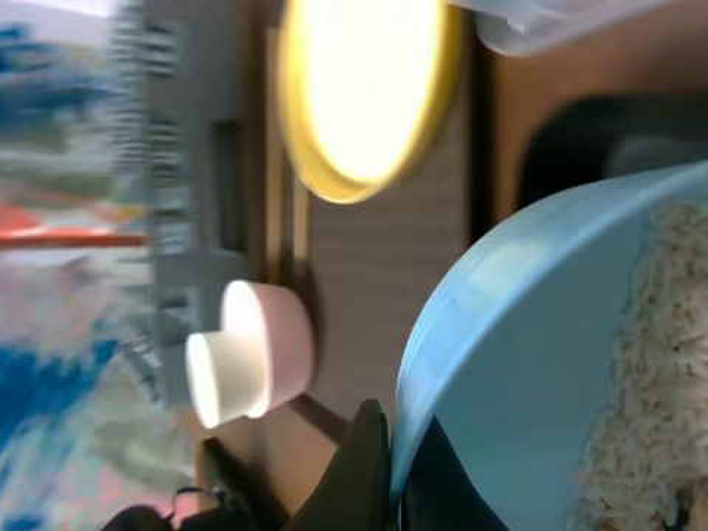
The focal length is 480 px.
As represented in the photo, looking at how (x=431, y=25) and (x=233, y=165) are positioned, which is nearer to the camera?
(x=431, y=25)

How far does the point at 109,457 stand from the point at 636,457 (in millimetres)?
1108

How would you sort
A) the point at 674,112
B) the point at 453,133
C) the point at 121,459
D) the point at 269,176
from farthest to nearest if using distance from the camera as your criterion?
the point at 121,459
the point at 269,176
the point at 453,133
the point at 674,112

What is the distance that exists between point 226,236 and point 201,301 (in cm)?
7.6

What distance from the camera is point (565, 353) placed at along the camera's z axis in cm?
11.0

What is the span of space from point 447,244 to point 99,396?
96.5cm

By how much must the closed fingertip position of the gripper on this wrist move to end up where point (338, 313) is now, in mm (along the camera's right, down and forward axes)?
(-17, 2, 274)

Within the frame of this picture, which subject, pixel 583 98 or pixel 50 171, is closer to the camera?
pixel 583 98

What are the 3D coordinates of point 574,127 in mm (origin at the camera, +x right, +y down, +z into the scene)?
(89, -56, 187)

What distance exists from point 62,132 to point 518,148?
975mm

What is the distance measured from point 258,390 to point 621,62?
1.069ft

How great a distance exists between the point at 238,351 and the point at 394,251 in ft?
0.53

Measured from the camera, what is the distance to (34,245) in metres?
0.92

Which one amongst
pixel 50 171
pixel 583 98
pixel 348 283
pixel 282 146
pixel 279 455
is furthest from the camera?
pixel 50 171

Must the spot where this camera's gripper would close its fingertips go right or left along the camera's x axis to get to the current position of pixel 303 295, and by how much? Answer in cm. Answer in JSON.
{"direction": "left", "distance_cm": 4.9}

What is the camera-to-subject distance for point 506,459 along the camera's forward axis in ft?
0.36

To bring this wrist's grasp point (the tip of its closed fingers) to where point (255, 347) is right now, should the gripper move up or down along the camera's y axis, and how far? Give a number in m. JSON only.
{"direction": "down", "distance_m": 0.031}

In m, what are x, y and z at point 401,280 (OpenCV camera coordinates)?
(0.030, 0.010, 0.296)

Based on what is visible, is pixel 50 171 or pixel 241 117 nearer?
pixel 241 117

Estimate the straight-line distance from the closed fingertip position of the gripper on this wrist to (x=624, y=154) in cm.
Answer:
14.2

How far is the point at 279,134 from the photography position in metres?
0.44

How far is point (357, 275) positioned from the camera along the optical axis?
1.112ft

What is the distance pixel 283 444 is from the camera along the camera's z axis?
1.628 feet

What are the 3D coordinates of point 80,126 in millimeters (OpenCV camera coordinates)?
(-523, -268, 947)

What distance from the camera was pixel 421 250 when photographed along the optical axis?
10.88 inches

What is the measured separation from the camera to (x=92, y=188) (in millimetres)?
964

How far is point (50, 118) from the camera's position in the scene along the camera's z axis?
3.032 feet
